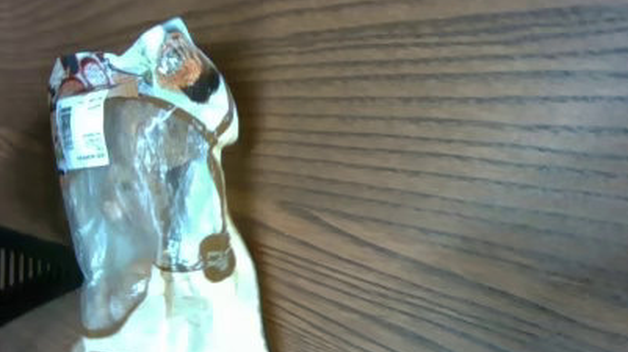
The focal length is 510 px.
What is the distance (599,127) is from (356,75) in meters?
0.099

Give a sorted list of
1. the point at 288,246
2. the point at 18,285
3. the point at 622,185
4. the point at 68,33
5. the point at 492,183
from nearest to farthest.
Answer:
the point at 622,185
the point at 492,183
the point at 288,246
the point at 18,285
the point at 68,33

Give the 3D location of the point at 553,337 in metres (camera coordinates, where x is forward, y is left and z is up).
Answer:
(0.180, -0.089, -0.060)

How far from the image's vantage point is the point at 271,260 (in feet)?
0.817

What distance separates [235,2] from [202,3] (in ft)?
0.073

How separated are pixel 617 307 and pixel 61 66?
0.289 metres

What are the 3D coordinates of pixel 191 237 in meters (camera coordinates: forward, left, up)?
(0.250, 0.060, -0.030)

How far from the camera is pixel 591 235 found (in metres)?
0.174

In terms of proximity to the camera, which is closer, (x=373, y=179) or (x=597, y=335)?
(x=597, y=335)

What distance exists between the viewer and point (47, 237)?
0.350m

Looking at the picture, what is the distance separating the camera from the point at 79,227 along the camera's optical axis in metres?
0.292

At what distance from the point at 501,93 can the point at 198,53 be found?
133 millimetres

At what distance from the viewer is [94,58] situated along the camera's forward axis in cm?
26.9

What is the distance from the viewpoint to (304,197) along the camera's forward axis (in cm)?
23.9

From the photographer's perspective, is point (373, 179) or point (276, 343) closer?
point (373, 179)

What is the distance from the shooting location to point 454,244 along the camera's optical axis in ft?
0.658

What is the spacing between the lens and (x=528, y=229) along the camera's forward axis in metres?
0.186

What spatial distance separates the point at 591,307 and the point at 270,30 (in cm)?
18.3

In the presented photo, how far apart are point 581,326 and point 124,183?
0.221 metres

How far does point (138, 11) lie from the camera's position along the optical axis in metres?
0.299

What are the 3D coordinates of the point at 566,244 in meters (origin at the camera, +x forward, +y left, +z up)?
(0.179, -0.091, -0.025)

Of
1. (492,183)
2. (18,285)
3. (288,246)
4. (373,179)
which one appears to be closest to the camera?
(492,183)

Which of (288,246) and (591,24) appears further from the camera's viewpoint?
(288,246)
